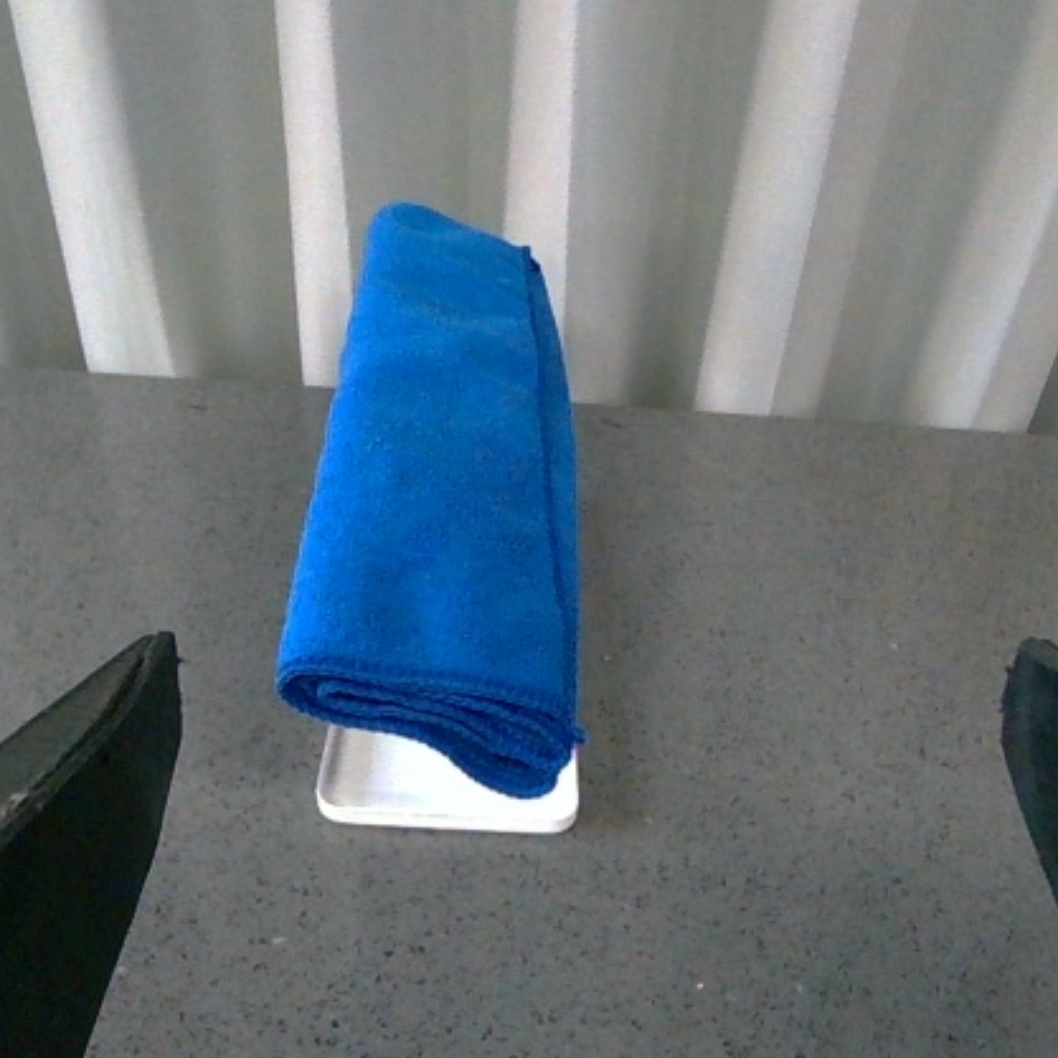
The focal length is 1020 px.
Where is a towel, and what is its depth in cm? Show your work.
Position in the image: (437, 501)
Edges: (319, 469), (574, 525)
Apparent size = sqrt((574 - 319)**2 + (525 - 469)**2) = 261 px
Real size ~ 9.3 cm
Depth = focal length * real size / apparent size = 1020 * 9.3 / 261 = 36.3 cm
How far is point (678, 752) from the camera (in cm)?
45.0
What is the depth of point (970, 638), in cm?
52.6
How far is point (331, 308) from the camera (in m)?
0.70
